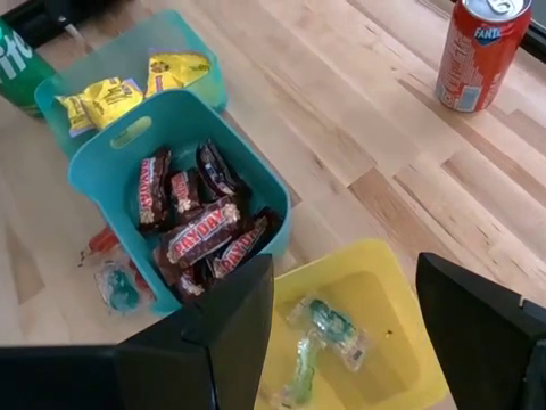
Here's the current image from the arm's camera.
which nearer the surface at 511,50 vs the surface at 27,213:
the surface at 511,50
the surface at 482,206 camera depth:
347 mm
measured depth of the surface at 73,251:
429 mm
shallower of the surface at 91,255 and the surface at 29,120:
the surface at 91,255
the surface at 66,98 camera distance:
459 mm
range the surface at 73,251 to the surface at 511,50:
485 mm
